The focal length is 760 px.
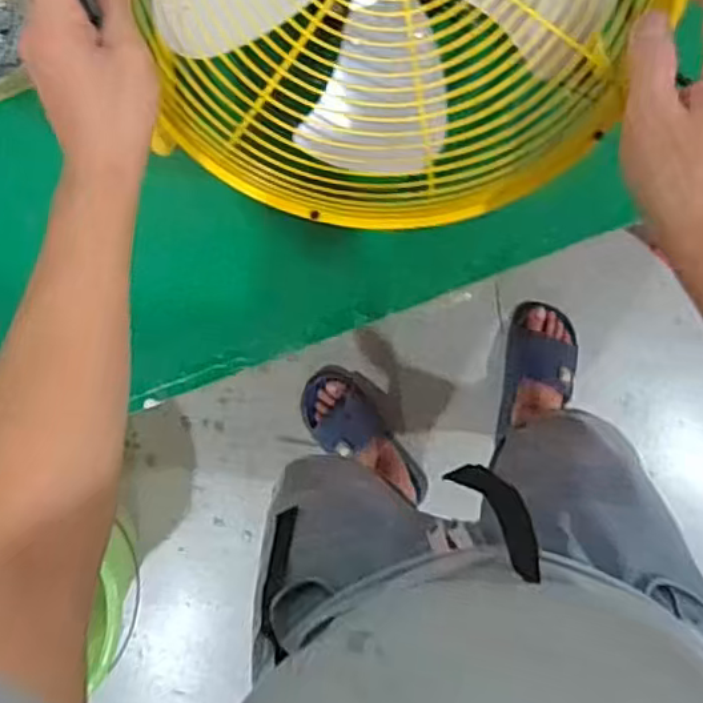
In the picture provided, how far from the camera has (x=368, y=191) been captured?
0.512 meters

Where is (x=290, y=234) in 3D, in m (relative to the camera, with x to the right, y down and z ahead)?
(-0.062, -0.119, 0.745)

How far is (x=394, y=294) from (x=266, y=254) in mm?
131

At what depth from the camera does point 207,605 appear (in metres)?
1.430

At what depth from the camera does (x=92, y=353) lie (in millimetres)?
403

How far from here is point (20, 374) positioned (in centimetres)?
38.6

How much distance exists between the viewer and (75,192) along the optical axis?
0.411 m

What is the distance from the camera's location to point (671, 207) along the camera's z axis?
42.6cm

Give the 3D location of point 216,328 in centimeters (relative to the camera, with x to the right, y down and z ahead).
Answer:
(-13.5, -2.7, 74.1)

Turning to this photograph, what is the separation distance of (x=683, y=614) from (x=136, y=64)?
0.533m

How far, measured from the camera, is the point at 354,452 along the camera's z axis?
4.508 feet

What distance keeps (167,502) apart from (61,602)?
1.095 m

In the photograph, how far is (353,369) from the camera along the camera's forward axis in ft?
4.741

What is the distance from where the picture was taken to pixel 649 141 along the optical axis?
420 millimetres

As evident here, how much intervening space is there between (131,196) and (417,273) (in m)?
0.379

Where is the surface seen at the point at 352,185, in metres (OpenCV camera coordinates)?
(-0.001, -0.115, 0.510)
